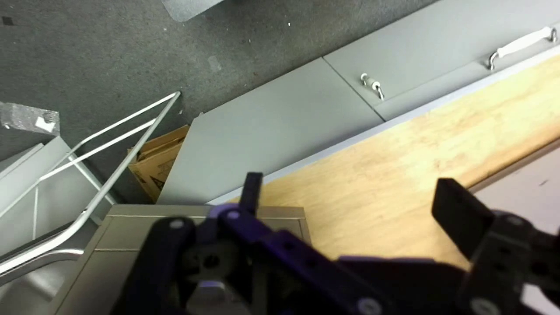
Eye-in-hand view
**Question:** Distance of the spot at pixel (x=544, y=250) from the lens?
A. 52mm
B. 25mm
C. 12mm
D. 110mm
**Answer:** D

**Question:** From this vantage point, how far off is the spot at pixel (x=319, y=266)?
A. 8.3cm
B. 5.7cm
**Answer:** A

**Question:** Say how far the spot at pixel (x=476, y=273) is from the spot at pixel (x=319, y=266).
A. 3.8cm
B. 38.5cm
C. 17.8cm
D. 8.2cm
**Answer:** A

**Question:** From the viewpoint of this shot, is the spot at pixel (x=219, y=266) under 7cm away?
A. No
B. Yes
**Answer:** A

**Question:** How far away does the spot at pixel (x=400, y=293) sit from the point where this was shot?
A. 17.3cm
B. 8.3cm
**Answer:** B

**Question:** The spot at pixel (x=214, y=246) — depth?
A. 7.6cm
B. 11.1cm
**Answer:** B

